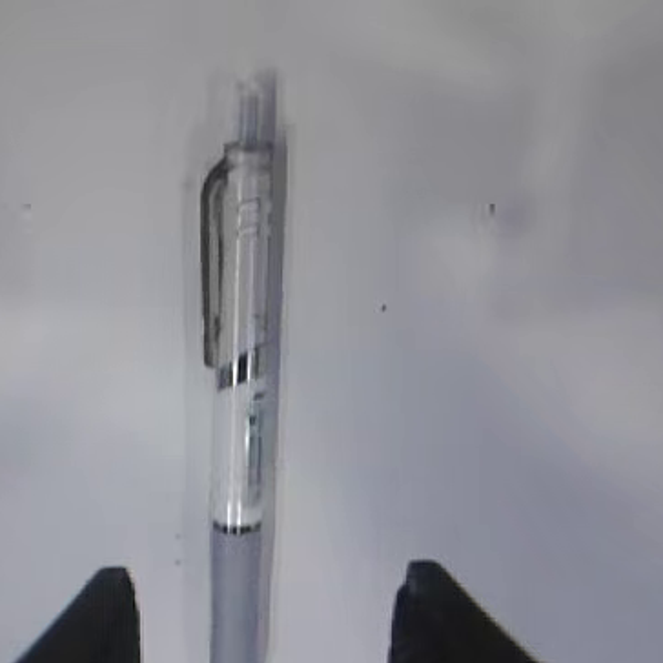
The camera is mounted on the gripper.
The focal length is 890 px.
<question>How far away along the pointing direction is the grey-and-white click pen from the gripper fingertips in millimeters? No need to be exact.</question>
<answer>~86 mm.</answer>
